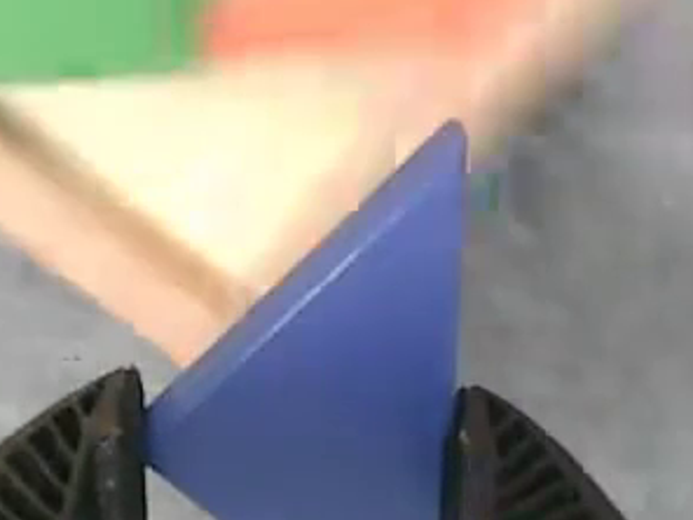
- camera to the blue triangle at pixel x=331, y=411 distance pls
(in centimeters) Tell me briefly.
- The blue triangle at pixel x=331, y=411 sits 12.2 cm from the camera.
